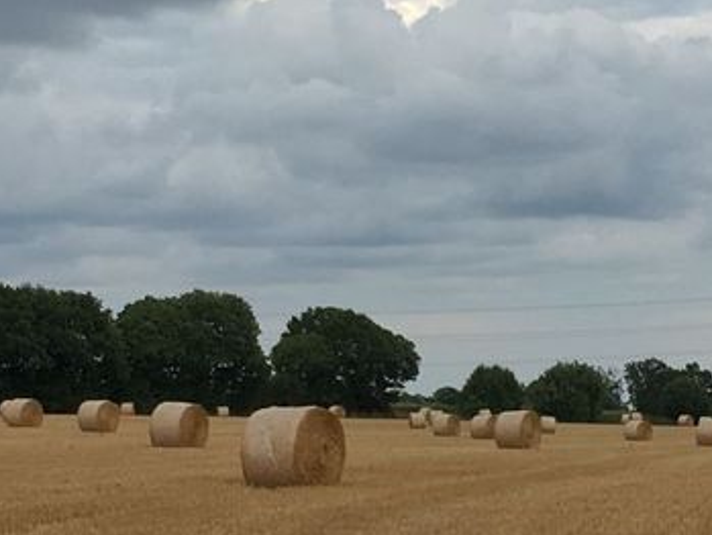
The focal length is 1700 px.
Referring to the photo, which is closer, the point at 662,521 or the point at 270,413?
the point at 662,521

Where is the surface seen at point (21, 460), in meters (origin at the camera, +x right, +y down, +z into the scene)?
(-7.15, 4.12, 36.58)

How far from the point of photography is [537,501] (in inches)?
993

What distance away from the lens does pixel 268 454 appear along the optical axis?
2811 centimetres

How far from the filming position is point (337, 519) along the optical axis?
2158 centimetres

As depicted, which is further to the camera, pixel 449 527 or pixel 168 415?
pixel 168 415

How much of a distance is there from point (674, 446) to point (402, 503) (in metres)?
37.0

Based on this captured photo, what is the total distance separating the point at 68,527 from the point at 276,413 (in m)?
9.29

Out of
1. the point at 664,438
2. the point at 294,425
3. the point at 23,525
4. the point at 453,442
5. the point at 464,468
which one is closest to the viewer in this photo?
the point at 23,525

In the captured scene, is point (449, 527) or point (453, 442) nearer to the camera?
point (449, 527)

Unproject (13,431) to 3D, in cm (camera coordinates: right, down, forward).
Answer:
(-1125, 539, 5612)

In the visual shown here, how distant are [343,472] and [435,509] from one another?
926cm

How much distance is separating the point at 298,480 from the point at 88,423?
29777 millimetres

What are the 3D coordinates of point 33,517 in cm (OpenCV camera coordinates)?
(-402, 312, 2133)

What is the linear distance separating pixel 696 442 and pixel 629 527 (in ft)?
141

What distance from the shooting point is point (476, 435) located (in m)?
60.1

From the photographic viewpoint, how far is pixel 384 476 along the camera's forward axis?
31.7 metres

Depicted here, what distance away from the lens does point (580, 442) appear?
61229mm

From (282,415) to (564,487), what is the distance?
16.4 feet

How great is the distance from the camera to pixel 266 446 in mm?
28238

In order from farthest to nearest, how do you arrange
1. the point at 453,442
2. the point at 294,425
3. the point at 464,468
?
1. the point at 453,442
2. the point at 464,468
3. the point at 294,425

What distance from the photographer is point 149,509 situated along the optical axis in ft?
74.7

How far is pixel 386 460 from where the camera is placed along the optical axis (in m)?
39.0
